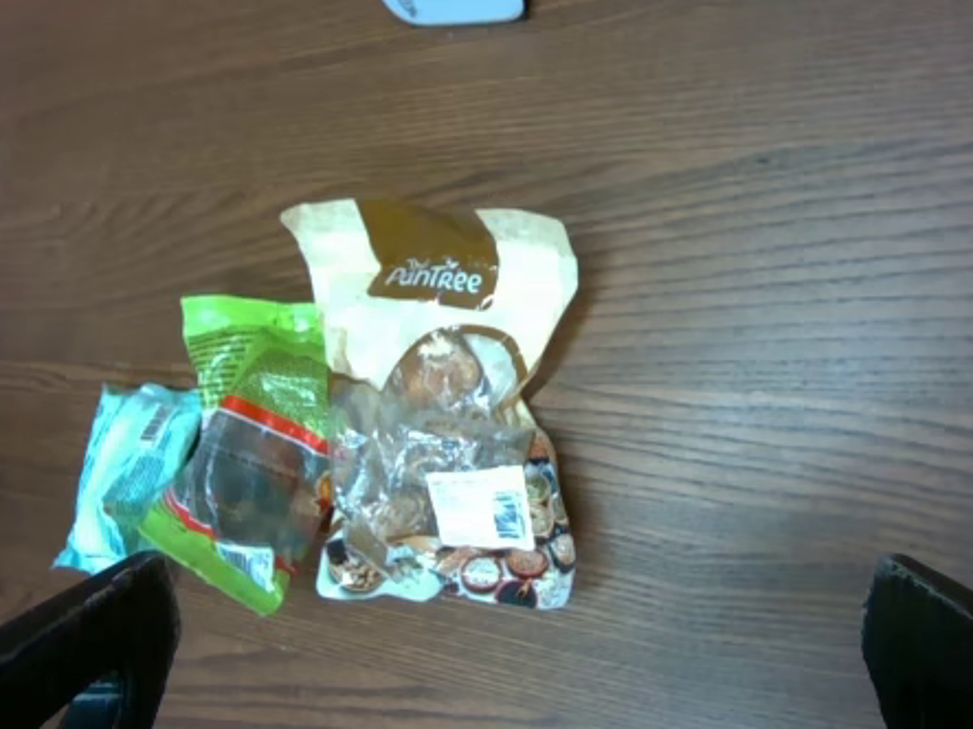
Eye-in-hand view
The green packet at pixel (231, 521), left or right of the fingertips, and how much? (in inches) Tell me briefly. Something like 6 in to the left.
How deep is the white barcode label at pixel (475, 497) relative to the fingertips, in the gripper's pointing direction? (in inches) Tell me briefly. The white barcode label at pixel (475, 497): 8 in.
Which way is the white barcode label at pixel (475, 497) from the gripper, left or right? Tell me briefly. Easy: left.
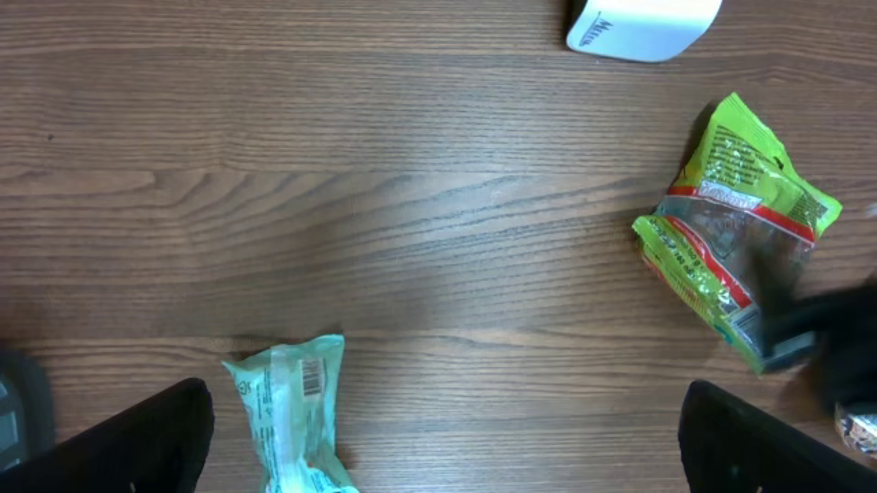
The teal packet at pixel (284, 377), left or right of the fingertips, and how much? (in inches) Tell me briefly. Something like 4 in to the left.
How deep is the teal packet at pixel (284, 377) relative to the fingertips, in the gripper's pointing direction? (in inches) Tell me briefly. The teal packet at pixel (284, 377): 7 in.
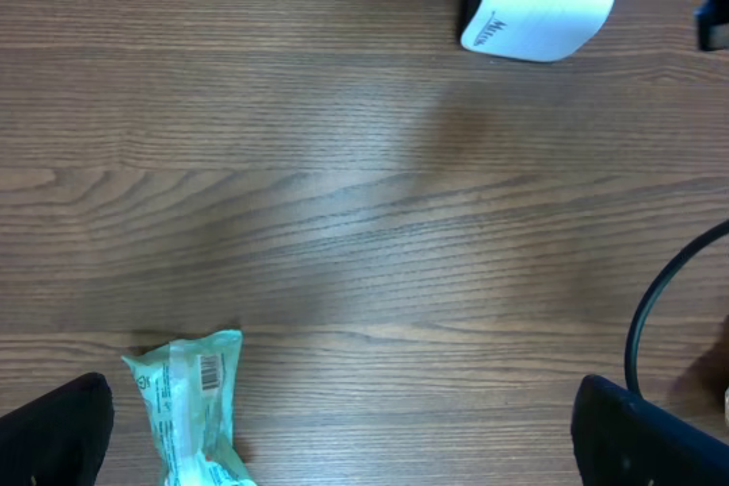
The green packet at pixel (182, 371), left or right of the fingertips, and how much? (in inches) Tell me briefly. Something like 4 in to the left.
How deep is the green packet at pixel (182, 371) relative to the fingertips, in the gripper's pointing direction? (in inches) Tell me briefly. The green packet at pixel (182, 371): 7 in.
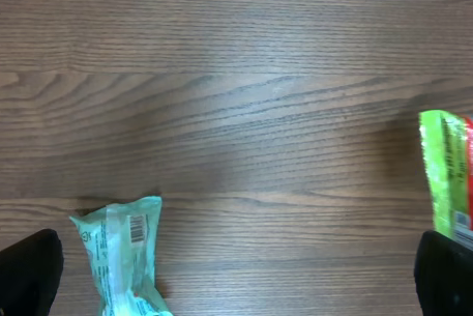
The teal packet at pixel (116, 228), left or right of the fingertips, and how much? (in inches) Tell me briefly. Something like 4 in to the left.
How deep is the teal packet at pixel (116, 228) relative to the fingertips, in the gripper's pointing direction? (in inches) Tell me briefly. The teal packet at pixel (116, 228): 7 in.
